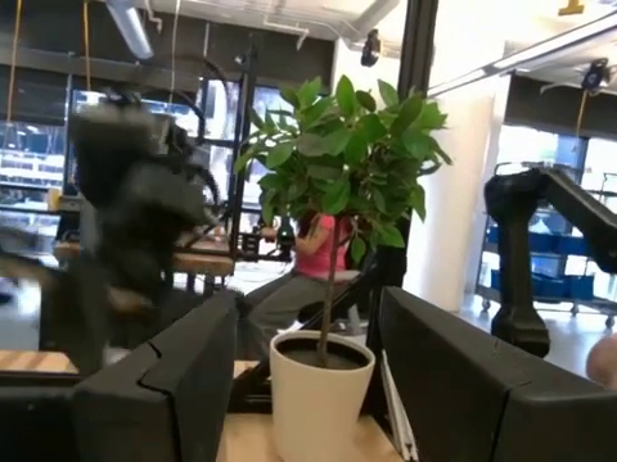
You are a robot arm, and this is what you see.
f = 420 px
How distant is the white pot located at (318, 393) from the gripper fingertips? 0.419m.
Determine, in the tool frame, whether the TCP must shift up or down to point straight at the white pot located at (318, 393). Down.
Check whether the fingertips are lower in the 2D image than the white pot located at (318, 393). No.
